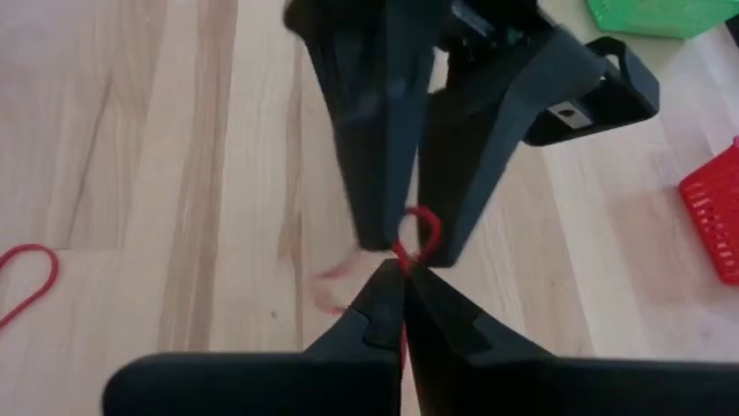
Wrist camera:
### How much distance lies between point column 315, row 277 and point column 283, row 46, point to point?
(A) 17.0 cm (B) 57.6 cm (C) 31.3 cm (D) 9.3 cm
(A)

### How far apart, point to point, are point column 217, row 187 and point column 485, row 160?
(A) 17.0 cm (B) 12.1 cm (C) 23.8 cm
(A)

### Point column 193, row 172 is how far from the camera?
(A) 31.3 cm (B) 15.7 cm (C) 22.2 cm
(C)

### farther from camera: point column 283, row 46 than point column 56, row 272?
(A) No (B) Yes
(B)

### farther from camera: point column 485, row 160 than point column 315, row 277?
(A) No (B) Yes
(A)

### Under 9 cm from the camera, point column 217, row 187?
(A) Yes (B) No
(B)

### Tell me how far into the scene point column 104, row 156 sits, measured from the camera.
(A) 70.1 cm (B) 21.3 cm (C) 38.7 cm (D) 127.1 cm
(B)

